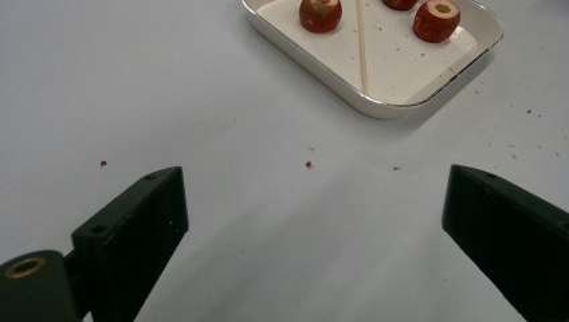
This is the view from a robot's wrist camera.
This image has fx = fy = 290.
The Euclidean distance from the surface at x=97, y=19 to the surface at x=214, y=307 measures 20.5 cm.
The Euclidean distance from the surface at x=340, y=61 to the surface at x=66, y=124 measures 16.5 cm.
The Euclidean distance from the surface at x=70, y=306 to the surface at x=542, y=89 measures 27.6 cm.
